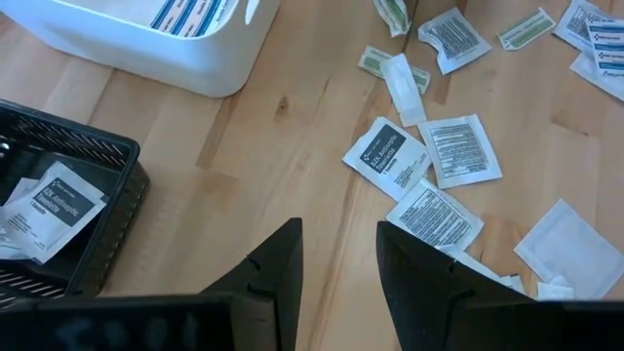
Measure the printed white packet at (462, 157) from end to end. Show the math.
Physical size: about 5.4 cm
Edge pixels: (450, 119), (471, 182)
Size in pixels = sqrt((471 - 450)^2 + (182 - 119)^2) = 66 px
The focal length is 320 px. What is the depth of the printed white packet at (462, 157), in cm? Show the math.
Distance = focal length * physical size / size in pixels = 320 * 5.4 / 66 = 26.2 cm
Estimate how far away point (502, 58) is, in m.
0.275
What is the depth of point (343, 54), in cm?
27.0
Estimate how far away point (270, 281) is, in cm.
6.4
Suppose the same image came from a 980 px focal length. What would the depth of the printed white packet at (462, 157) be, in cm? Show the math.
Distance = focal length * physical size / size in pixels = 980 * 5.4 / 66 = 80.2 cm
